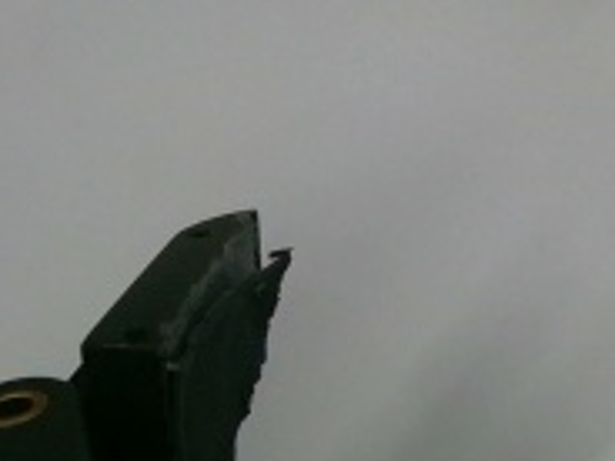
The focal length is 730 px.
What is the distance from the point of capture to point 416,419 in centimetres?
17.9

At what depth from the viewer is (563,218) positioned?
20.8 centimetres

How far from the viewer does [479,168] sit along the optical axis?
0.219 meters

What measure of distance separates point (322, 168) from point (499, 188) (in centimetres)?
5.4

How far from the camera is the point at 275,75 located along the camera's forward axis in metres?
0.244

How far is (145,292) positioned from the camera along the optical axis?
0.267ft

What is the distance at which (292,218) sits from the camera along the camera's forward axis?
21.3cm

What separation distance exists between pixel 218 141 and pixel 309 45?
0.166 feet

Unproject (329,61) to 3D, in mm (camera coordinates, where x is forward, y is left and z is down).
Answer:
(246, -8, -57)

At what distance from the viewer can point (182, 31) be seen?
257mm

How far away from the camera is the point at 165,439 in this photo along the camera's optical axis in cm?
7.3

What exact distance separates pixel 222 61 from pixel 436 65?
0.236ft

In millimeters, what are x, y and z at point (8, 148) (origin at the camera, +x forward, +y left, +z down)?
(233, 88, -25)

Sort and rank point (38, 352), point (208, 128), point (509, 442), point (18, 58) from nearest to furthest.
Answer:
point (509, 442), point (38, 352), point (208, 128), point (18, 58)

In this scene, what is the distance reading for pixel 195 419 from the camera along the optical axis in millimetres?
77

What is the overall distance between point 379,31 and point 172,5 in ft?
0.243

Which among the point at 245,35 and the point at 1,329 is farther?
the point at 245,35

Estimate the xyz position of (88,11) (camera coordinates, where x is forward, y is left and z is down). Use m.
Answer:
(0.264, 0.075, -0.076)

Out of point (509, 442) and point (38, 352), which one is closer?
point (509, 442)

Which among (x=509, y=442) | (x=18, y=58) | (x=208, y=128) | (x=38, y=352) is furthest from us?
(x=18, y=58)

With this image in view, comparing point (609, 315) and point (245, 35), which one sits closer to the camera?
point (609, 315)

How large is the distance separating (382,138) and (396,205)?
0.085 feet

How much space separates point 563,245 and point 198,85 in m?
0.127
